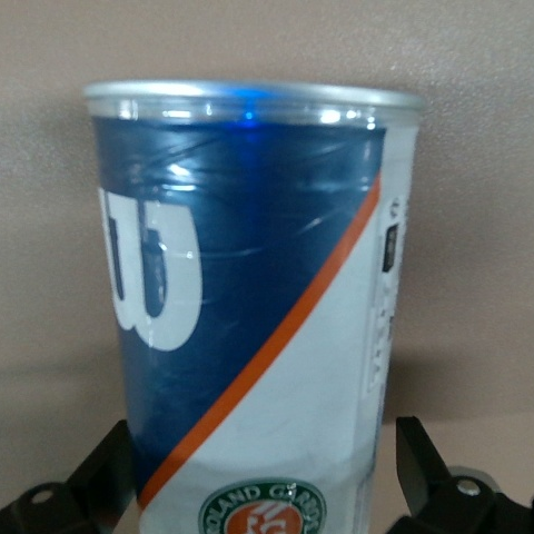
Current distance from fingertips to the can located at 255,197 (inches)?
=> 4.3 inches
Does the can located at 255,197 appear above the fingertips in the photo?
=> yes
